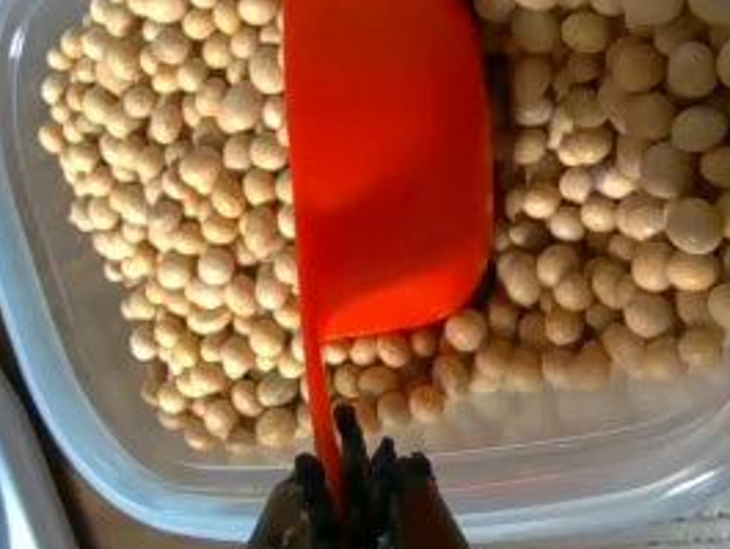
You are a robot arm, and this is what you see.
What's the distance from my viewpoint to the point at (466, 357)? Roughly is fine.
6 inches.

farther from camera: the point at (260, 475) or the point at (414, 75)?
The point at (260, 475).

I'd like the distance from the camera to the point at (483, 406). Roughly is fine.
5 inches.

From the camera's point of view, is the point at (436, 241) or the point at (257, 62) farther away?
The point at (257, 62).

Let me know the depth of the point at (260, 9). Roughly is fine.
6 inches.

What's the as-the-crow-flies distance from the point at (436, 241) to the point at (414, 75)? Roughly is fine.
1 inch.

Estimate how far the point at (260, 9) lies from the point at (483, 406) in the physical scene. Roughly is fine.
3 inches.

